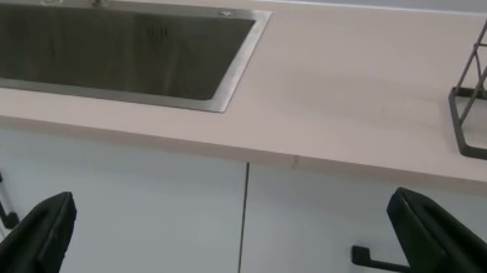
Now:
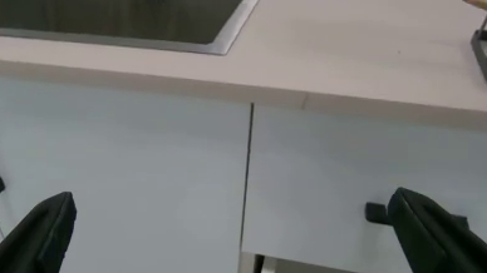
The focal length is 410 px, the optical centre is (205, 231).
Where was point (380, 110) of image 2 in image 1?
[363, 173]
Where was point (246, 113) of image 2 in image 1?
[242, 170]
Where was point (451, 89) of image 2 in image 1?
[427, 152]
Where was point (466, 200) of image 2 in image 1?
hidden
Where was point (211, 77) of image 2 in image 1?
[211, 138]
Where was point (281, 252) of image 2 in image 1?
out of view
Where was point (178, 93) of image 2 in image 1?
[182, 152]
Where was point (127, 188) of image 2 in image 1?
[133, 227]
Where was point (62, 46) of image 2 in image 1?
[74, 102]
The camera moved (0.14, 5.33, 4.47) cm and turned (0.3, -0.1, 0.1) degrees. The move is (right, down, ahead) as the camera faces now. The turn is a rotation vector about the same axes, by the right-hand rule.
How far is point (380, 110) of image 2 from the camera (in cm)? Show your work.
Same point in image 1: (363, 173)
Lens distortion: small
With the camera's turn undone = (363, 173) rotated by (-0.3, 0.1, -0.1) degrees = (364, 175)
Disparity in y = 175 - 110 = 65 px
Pixels from centre = 175 - 231 = -56 px
Depth = (focal length × move down - pixels from centre × move ahead) / disparity = (410 × 5.33 - (-56) × 4.47) / 65 = (2185.3 - (-250.32)) / 65 = 2435.62 / 65 = 37.5 cm
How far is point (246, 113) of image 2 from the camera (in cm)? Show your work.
Same point in image 1: (242, 170)
Lens distortion: small
With the camera's turn undone = (242, 170) rotated by (-0.3, 0.1, -0.1) degrees = (243, 172)
Disparity in y = 172 - 113 = 59 px
Pixels from centre = 172 - 231 = -59 px
Depth = (focal length × move down - pixels from centre × move ahead) / disparity = (410 × 5.33 - (-59) × 4.47) / 59 = (2185.3 - (-263.73)) / 59 = 2449.03 / 59 = 41.5 cm
